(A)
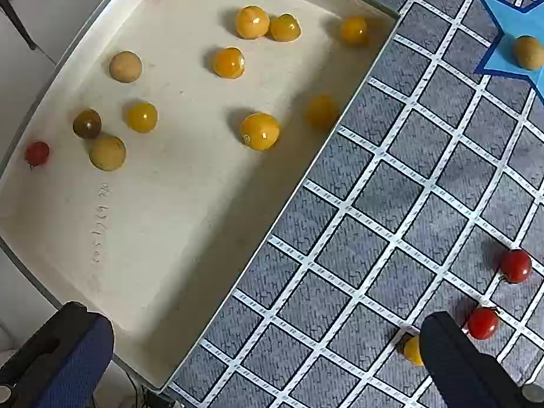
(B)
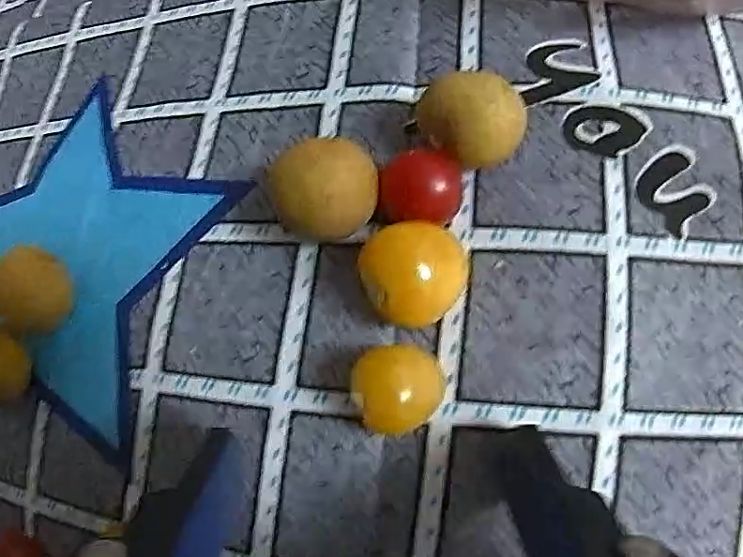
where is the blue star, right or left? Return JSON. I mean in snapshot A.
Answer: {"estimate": "right"}
